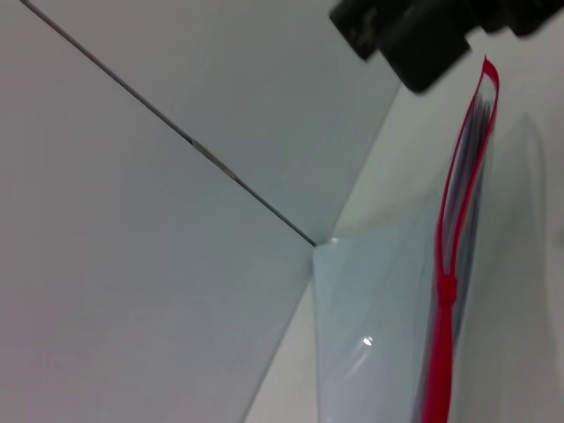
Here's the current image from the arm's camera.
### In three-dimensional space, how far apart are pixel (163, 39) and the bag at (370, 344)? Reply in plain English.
Looks like 253 millimetres.

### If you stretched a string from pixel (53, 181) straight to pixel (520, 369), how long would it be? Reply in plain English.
Approximately 291 millimetres.

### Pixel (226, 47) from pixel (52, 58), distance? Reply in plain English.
My estimate is 123 millimetres.

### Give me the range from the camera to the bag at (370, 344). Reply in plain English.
It's 385 millimetres away.

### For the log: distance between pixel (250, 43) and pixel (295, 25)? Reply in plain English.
I get 49 millimetres.

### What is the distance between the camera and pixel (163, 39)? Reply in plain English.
I'd estimate 355 millimetres.

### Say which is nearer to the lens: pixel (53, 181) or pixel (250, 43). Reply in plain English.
It looks like pixel (53, 181) is nearer.

